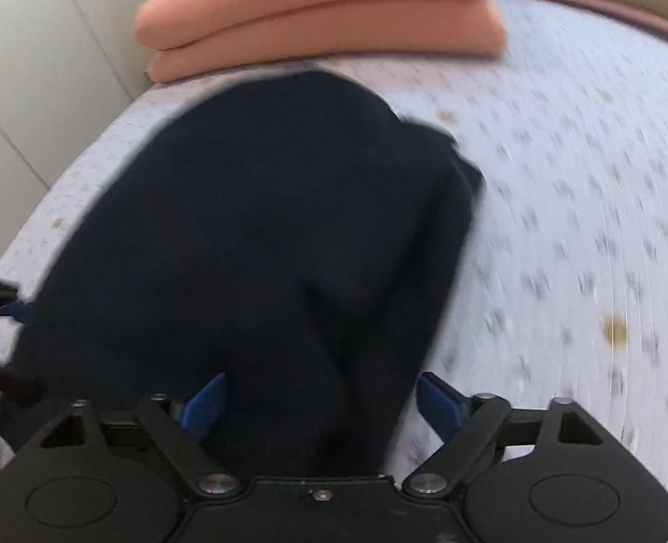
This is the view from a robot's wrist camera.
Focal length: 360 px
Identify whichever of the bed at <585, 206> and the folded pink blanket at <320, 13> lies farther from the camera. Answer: The folded pink blanket lies farther out.
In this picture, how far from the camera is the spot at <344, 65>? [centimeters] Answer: The depth is 45.8 cm.
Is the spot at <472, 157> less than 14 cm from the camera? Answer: no
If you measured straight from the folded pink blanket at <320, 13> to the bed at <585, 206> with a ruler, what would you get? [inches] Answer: Looks like 17.9 in.
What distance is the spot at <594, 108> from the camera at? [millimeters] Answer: The camera is 305 mm from the spot at <594, 108>.
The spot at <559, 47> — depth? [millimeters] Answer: Around 411 mm.
